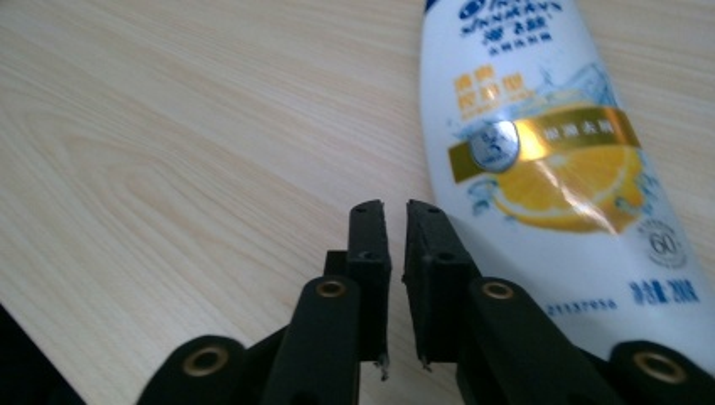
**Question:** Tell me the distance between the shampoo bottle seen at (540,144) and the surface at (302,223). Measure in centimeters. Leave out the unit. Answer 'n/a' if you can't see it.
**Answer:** 8.7

